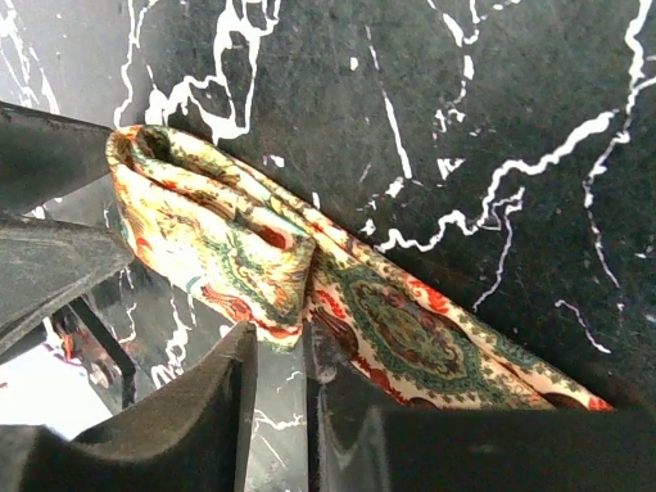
The lateral offset of the patterned cloth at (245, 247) from the gripper fingertips is 0.7 cm to the left.
To be level with the patterned cloth, the gripper must still advance 1.4 cm.
